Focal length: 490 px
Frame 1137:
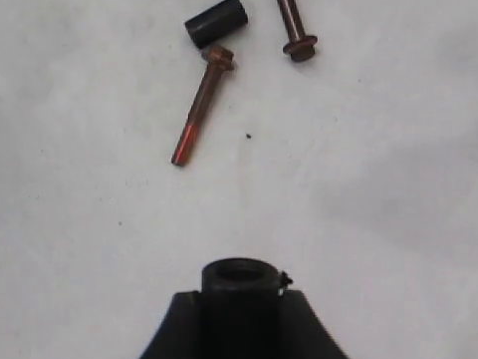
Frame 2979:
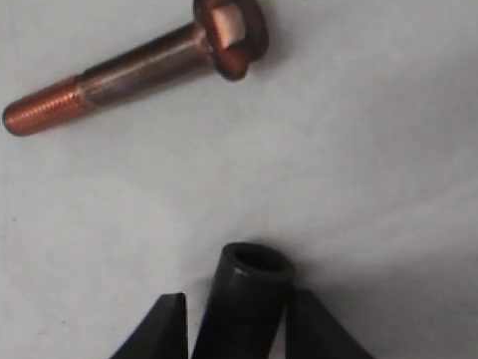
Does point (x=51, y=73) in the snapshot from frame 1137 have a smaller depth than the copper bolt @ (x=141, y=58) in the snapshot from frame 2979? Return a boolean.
False
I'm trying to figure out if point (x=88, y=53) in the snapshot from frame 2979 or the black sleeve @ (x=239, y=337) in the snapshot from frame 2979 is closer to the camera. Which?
The black sleeve @ (x=239, y=337) in the snapshot from frame 2979
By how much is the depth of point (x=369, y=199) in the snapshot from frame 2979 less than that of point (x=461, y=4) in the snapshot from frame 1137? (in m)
0.174 m
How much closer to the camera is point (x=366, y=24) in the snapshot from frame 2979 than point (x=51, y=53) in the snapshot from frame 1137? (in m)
0.186 m
